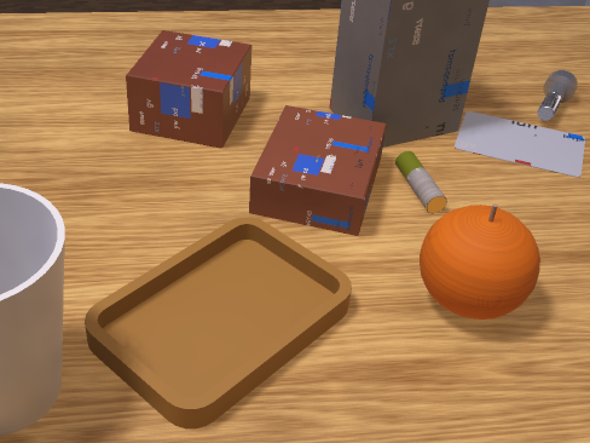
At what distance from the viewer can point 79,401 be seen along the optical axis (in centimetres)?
38.2

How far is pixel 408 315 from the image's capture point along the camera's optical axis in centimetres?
44.3

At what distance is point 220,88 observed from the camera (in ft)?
1.726

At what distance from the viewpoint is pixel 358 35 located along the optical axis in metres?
0.537

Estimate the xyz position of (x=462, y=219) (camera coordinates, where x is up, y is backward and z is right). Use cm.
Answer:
(0.1, -42.2, 8.7)

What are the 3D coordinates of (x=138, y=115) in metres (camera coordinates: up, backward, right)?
(0.073, -0.551, -0.108)

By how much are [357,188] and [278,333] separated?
0.107 metres

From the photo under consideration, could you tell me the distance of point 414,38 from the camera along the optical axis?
518 mm

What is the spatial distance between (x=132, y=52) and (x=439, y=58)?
0.840 feet

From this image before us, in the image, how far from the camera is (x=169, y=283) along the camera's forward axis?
44.3 cm

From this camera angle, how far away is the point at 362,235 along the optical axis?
0.492 meters

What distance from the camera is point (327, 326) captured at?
0.426 m
